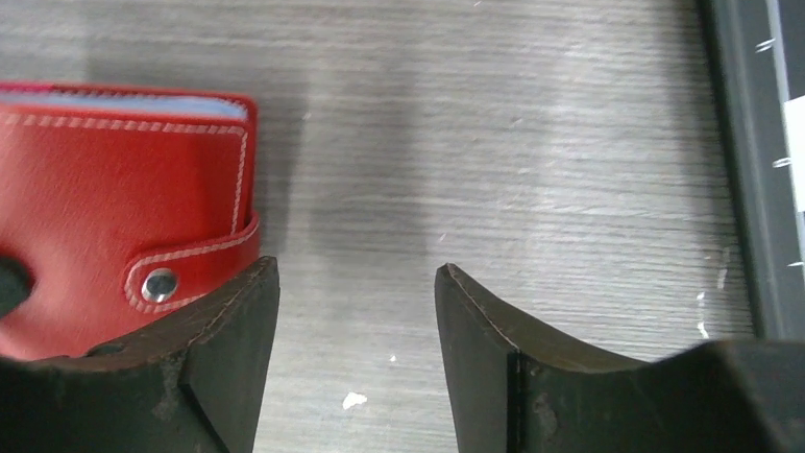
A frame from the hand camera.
The off-center distance of the red wallet located at <103, 170> from the gripper centerline is 66 millimeters to the left.
From the viewpoint of this photo, the red wallet located at <103, 170> is 118 millimeters away.
